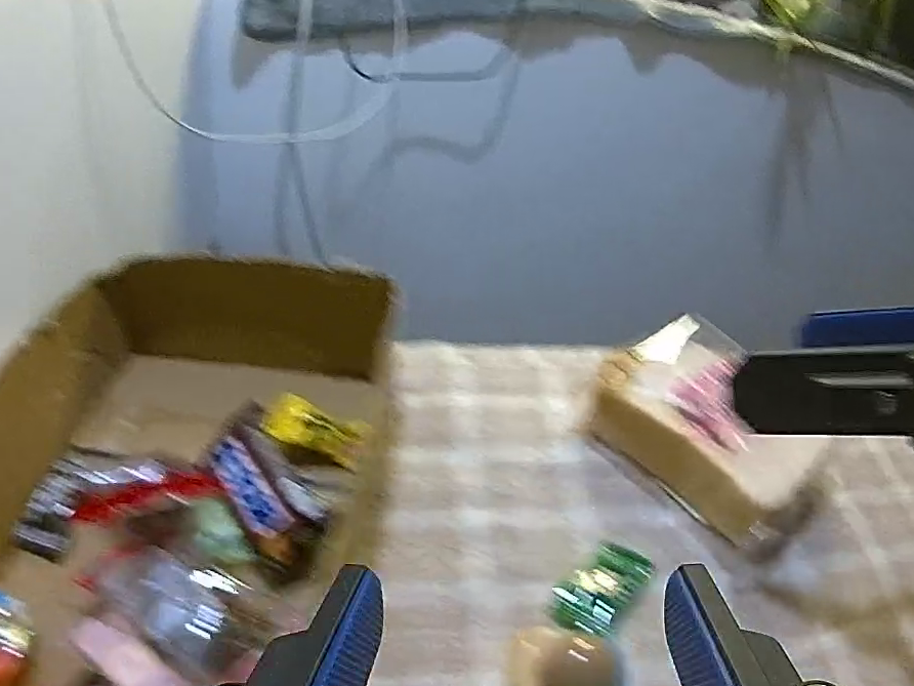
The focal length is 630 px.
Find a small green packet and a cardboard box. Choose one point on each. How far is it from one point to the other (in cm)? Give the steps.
Small green packet: pixel (589, 601), depth ~ 23.3 cm
Cardboard box: pixel (152, 351), depth ~ 30.6 cm
Gap across the image ~ 25.5 cm
Depth gap = 30.6 - 23.3 = 7.3 cm
Total distance = sqrt(gap across the image**2 + depth gap**2) = sqrt(25.5**2 + 7.3**2) = 26.5 cm
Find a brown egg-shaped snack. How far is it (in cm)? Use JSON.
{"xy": [578, 671], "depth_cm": 20.4}
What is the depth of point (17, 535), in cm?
20.3
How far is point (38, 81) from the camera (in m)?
0.261
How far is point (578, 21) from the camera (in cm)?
58.1
